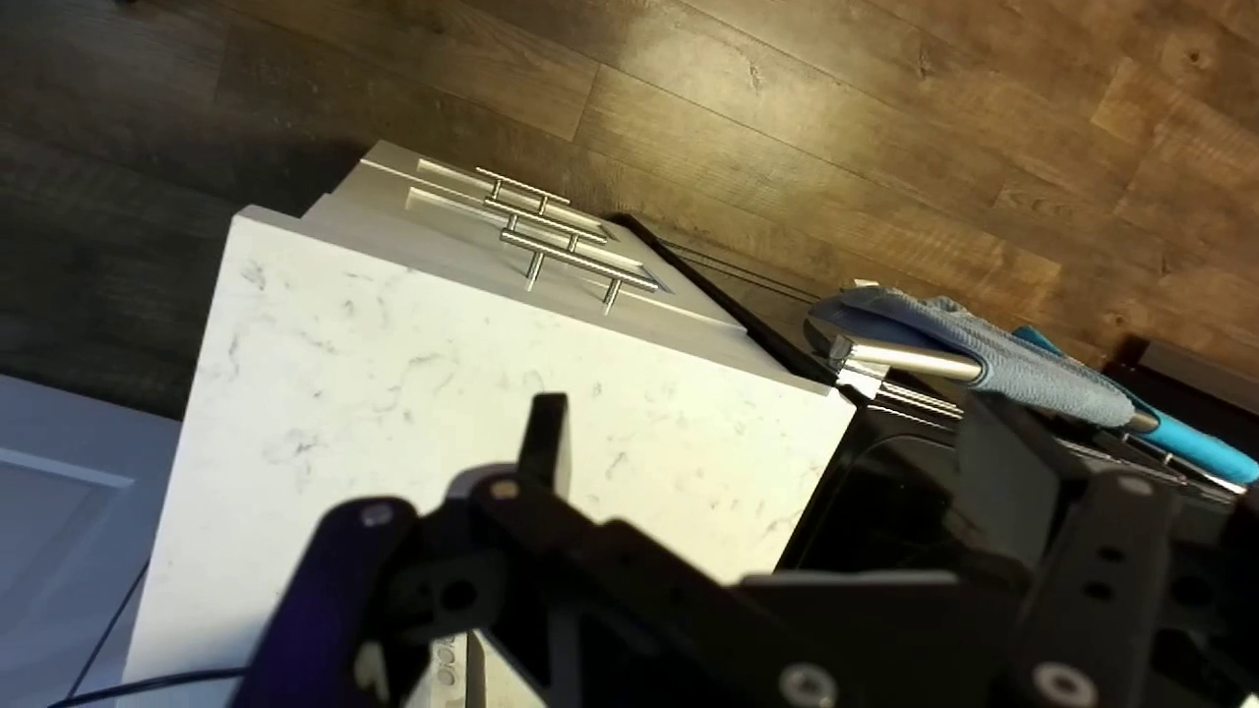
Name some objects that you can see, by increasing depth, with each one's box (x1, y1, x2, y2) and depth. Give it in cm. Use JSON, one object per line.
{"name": "white drawer cabinet", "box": [125, 144, 854, 680], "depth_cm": 50.7}
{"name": "blue gray towel", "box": [838, 286, 1135, 428], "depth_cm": 77.7}
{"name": "white door", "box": [0, 377, 179, 706], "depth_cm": 116.9}

